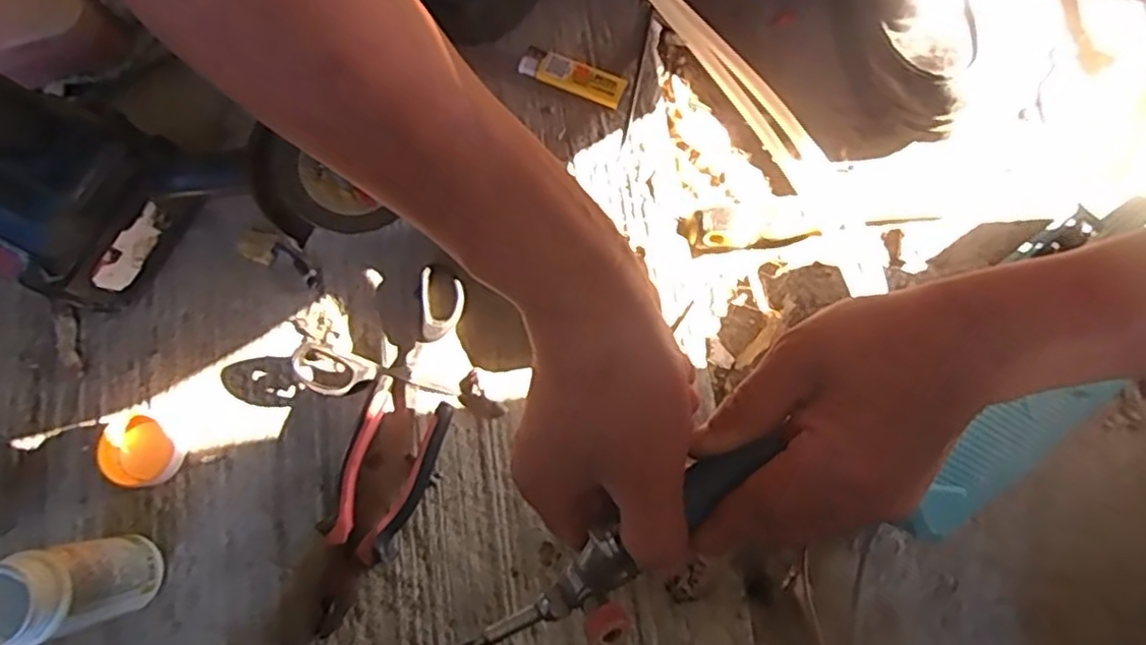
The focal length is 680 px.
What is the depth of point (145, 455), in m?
0.443
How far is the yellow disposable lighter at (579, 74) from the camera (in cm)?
51.1
